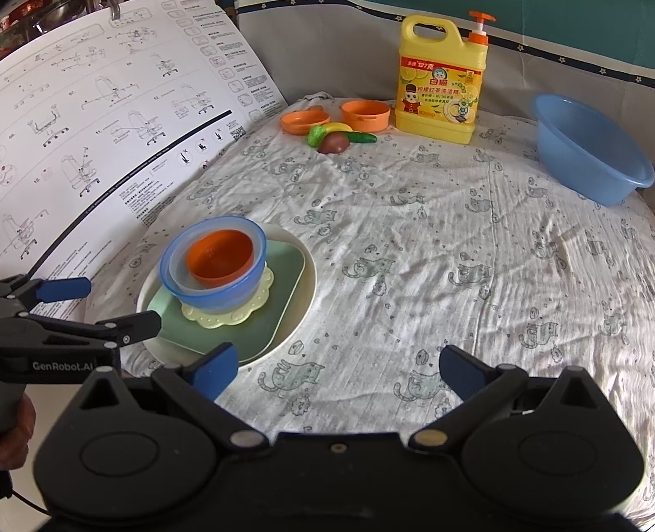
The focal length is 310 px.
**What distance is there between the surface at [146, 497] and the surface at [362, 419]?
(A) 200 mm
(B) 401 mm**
A

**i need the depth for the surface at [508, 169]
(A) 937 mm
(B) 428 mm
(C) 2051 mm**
B

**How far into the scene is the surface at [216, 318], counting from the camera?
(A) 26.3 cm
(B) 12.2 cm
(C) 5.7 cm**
A

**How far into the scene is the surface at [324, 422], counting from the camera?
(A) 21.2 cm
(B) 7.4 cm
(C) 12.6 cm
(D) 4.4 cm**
A

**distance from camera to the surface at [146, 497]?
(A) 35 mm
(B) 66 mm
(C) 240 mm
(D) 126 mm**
A

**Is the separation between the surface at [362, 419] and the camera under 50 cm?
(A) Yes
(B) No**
A

